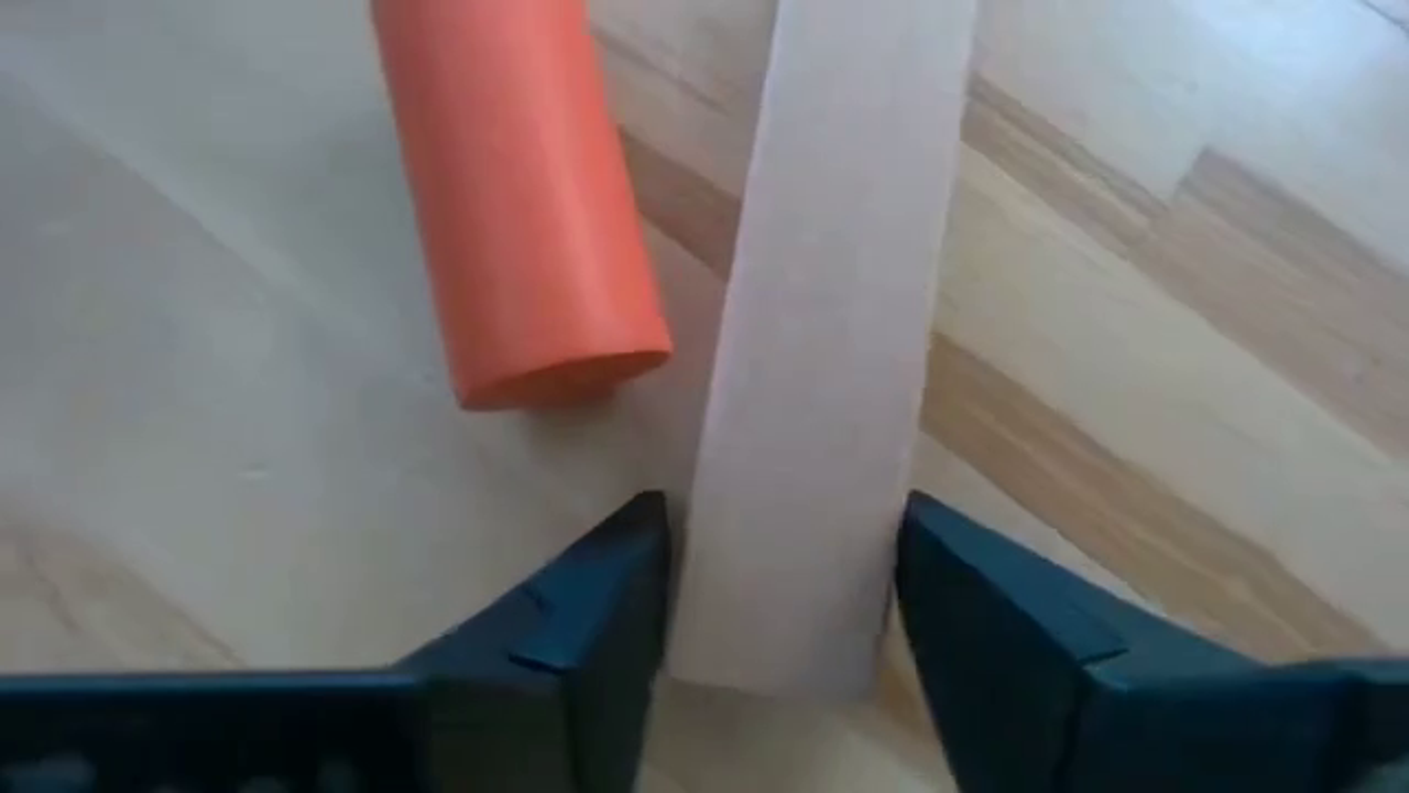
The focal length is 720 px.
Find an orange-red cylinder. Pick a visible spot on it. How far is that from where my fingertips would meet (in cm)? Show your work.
Where the fingertips would meet: at (790, 520), depth ≈ 10.9 cm
Orange-red cylinder: at (555, 331), depth ≈ 8.9 cm
Forward = object depth - fingertip depth = 8.9 - 10.9 = -2.0 cm
Right of the fingertips ≈ -3.1 cm
Down from the fingertips ≈ -2.7 cm
Total distance = sqrt(forward^2 + right^2 + down^2) = sqrt((-2.0)^2 + (-3.1)^2 + (-2.7)^2) = 4.6 cm
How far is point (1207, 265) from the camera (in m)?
0.123
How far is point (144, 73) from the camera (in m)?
0.115
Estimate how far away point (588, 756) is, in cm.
6.6
